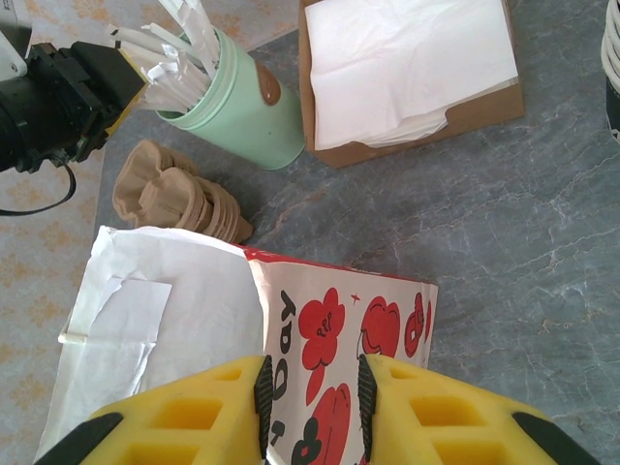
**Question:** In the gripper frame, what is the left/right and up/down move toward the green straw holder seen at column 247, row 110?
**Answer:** Left by 70 mm; up by 11 mm.

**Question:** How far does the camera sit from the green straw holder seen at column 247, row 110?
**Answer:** 395 mm.

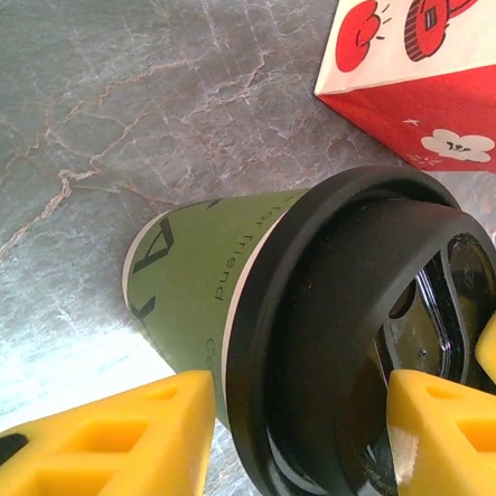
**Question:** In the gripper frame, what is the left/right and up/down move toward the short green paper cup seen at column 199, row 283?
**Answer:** Left by 25 mm; up by 11 mm.

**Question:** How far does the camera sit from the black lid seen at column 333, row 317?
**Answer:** 80 mm.

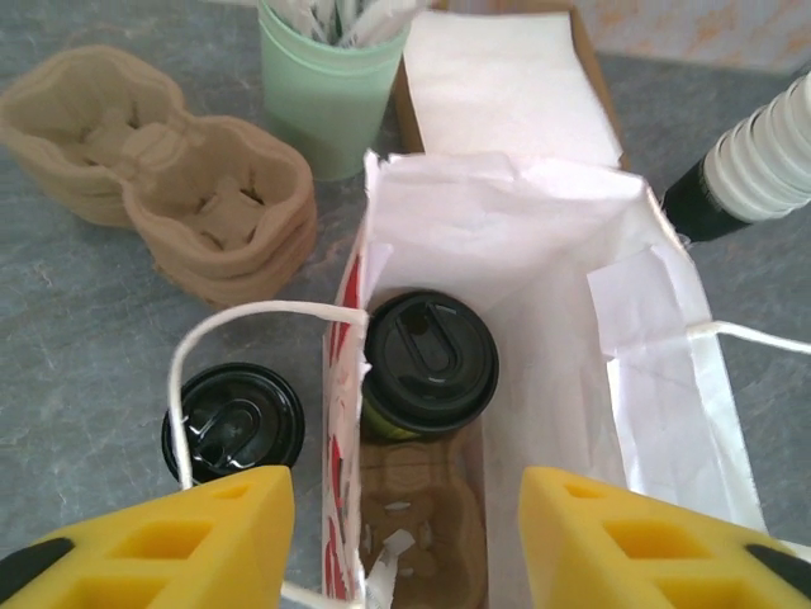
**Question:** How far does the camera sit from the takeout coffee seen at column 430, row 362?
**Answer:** 296 mm.

